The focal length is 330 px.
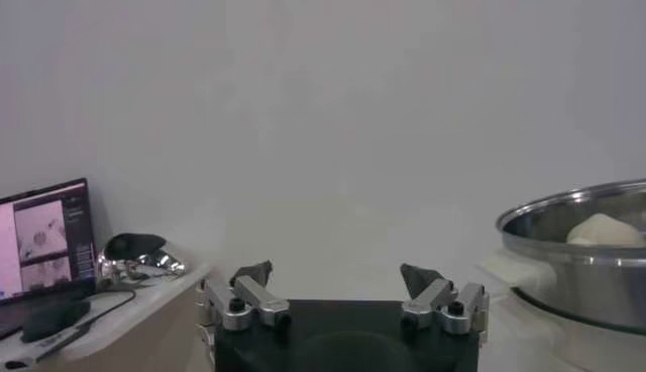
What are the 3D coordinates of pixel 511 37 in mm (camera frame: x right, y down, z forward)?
(379, -308, 664)

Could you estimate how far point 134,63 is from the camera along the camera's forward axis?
0.761 meters

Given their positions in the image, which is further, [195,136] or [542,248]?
[195,136]

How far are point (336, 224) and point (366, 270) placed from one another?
0.386 feet

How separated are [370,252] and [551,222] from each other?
1.133ft

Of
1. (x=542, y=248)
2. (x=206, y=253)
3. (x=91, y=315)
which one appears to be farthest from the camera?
(x=206, y=253)

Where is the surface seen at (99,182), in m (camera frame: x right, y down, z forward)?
(-0.529, -0.021, 0.781)

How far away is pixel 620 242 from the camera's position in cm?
40.6

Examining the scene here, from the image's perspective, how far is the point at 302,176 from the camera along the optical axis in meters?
0.725

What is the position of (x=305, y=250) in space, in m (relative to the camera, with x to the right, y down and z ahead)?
(-0.039, 0.128, 0.733)

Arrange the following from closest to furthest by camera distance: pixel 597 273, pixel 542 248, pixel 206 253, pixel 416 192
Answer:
pixel 597 273 < pixel 542 248 < pixel 416 192 < pixel 206 253

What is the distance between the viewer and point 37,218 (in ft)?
2.525

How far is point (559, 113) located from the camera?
25.67 inches

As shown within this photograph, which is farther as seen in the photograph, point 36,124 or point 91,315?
point 36,124

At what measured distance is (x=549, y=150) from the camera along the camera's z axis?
0.657 meters

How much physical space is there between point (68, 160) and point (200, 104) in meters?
0.356

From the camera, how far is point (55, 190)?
76.9 centimetres

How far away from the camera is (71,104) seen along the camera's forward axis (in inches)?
30.76

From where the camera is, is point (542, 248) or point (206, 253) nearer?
point (542, 248)

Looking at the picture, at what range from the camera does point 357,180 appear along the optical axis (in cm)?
71.2

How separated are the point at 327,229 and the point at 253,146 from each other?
0.245 metres

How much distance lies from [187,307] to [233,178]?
0.322 metres

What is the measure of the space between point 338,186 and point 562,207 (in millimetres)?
396
